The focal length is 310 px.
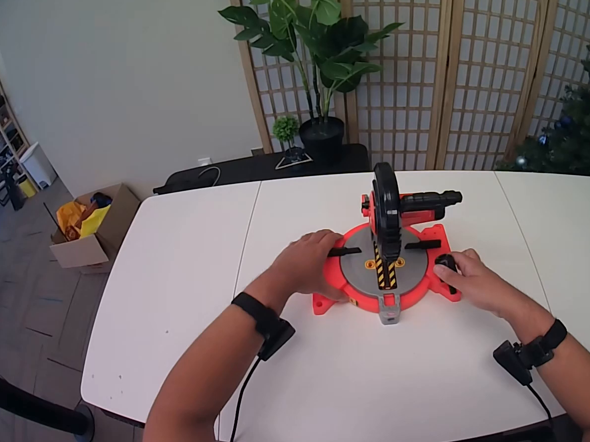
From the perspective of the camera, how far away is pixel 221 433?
0.397 metres

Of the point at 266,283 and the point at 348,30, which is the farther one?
the point at 348,30

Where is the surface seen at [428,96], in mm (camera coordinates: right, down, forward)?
(521, -533, 1104)

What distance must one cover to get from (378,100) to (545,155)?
716mm

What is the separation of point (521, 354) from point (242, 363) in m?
0.367

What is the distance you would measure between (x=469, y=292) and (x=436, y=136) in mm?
1073

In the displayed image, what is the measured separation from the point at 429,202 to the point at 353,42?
89.8cm

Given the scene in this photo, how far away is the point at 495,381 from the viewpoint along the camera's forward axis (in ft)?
1.144

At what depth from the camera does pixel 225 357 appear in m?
0.336

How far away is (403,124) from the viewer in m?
1.221

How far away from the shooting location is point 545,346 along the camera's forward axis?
25.1cm

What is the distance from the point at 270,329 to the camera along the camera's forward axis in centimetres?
39.2

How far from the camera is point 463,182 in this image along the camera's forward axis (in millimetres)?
638

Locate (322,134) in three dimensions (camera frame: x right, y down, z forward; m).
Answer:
(0.096, -0.343, 1.174)

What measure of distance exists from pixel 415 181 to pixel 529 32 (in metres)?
0.918

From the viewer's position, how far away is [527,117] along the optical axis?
103.8 centimetres

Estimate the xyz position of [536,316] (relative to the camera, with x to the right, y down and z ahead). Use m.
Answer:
(0.287, 0.114, 0.271)

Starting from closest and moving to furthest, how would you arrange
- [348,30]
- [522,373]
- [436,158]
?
[522,373]
[348,30]
[436,158]

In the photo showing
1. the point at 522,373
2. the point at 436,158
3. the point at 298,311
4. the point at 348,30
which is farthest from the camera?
the point at 436,158

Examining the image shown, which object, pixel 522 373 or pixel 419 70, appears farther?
pixel 419 70

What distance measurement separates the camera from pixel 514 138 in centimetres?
112.2

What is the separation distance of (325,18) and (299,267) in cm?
80.2
